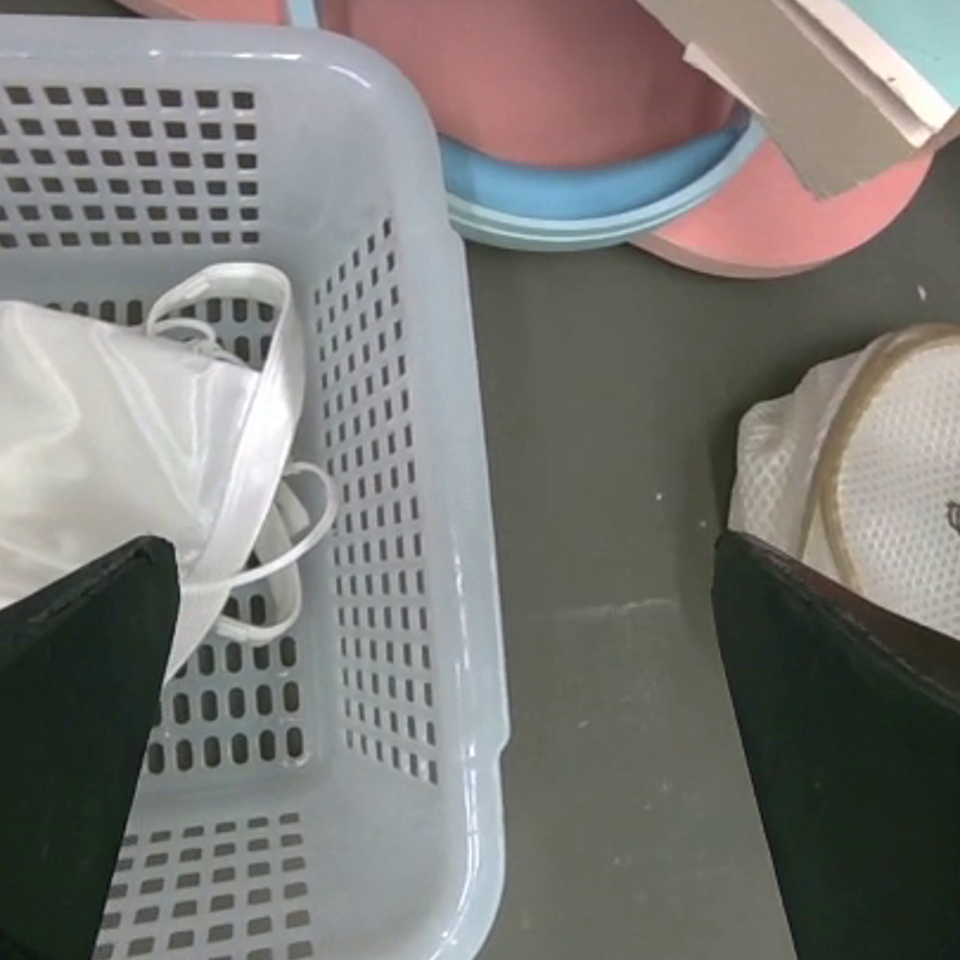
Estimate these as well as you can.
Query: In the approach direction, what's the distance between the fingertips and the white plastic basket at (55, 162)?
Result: ~168 mm
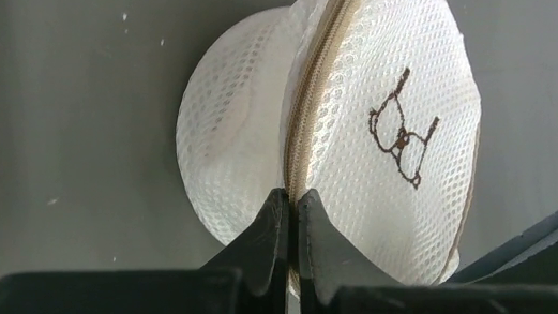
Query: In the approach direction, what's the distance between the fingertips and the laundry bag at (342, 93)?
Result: ~29 mm
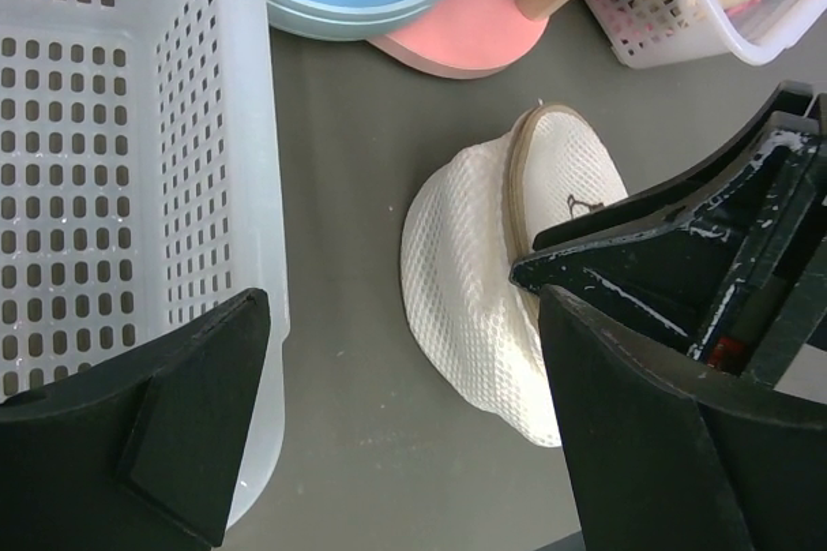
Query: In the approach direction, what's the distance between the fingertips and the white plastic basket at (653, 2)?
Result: ~291 mm
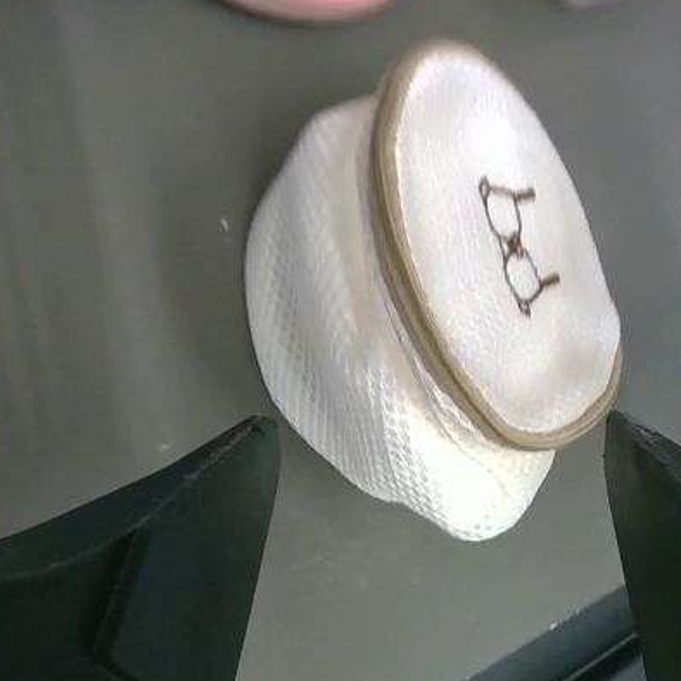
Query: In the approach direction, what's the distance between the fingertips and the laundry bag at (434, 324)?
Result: ~57 mm
